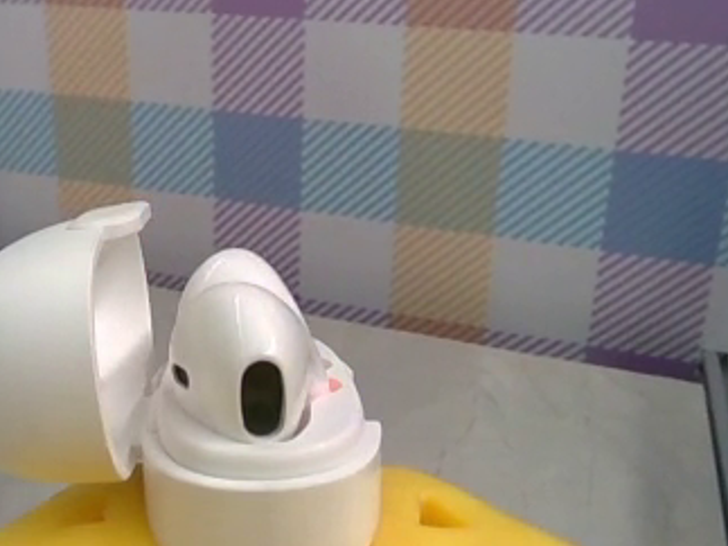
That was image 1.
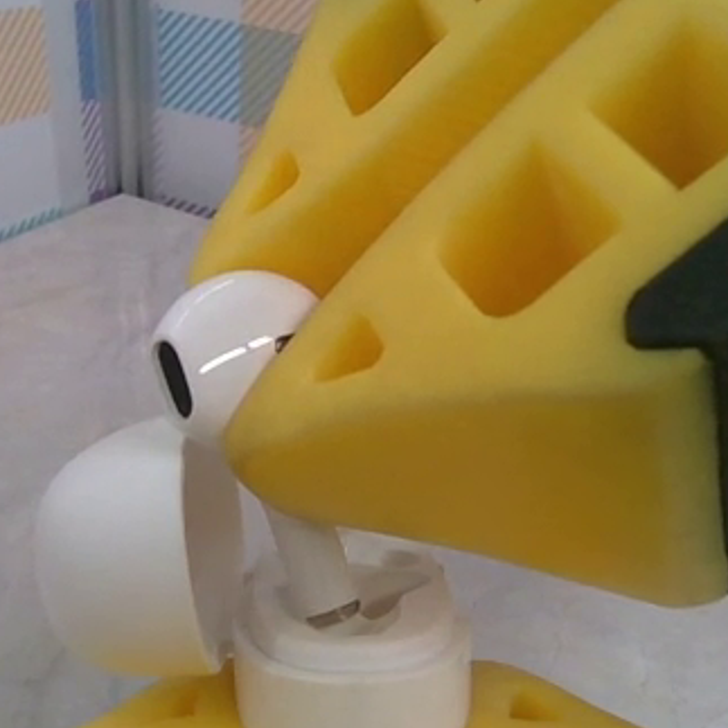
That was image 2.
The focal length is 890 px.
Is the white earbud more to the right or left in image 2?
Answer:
left
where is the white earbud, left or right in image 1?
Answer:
left
